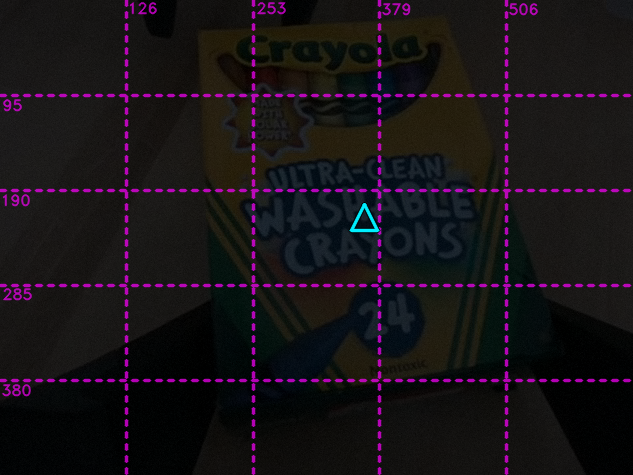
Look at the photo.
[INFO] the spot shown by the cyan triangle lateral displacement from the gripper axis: 0.4 centimeters left
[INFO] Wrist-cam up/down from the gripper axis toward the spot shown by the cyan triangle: Up
